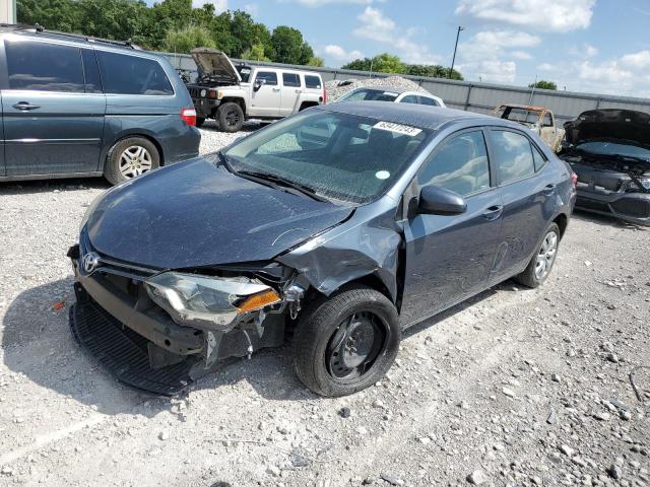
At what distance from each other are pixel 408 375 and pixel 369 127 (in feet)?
5.70

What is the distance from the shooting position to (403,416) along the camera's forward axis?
2.95 meters

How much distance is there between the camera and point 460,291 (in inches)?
147

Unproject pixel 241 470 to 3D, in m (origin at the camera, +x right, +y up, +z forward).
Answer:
(-0.40, -1.07, 2.40)

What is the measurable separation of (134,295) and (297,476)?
1.22 meters

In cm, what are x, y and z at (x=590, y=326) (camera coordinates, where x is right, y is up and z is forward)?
(233, -73, 445)

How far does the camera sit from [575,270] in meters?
5.89

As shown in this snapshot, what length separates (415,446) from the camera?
2715 mm

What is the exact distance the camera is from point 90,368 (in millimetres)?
2932

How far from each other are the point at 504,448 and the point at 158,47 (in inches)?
2799

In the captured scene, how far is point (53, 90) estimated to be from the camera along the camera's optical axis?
5734mm

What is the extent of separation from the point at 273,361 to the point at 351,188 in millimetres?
1202

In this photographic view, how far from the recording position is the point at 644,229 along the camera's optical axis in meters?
8.35

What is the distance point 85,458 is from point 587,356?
3505 mm

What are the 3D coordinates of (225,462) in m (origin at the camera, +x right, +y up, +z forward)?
(-0.47, -1.05, 2.44)

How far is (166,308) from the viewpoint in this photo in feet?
7.86

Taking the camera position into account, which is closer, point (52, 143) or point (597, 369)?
point (597, 369)

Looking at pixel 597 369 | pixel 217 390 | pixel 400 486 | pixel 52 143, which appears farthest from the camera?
pixel 52 143

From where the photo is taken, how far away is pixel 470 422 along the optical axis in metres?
2.97

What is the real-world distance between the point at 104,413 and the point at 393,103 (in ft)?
9.99

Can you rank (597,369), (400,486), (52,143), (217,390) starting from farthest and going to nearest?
(52,143), (597,369), (217,390), (400,486)

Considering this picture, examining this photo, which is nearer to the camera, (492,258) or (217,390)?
(217,390)

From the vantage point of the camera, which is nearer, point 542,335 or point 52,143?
point 542,335
